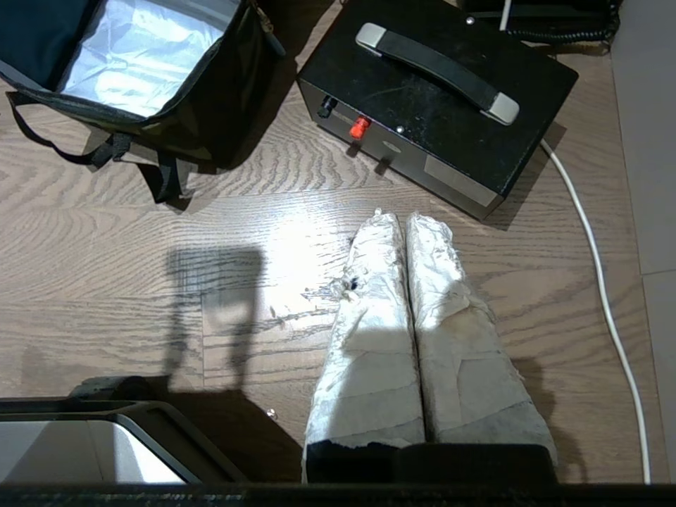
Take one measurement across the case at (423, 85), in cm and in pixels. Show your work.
True size ~ 27.0 cm
Opposite edges: (330, 31), (534, 150)
Size in pixels = sqrt((534 - 330)**2 + (150 - 31)**2) = 236 px
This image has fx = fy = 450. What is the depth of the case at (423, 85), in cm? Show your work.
Distance from the camera = focal length * true size / size in pixels = 450 * 27.0 / 236 = 51.5 cm
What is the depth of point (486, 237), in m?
0.629
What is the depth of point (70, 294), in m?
0.646
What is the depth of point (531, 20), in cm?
62.0
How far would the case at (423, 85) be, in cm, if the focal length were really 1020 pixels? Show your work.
Distance from the camera = focal length * true size / size in pixels = 1020 * 27.0 / 236 = 116.7 cm
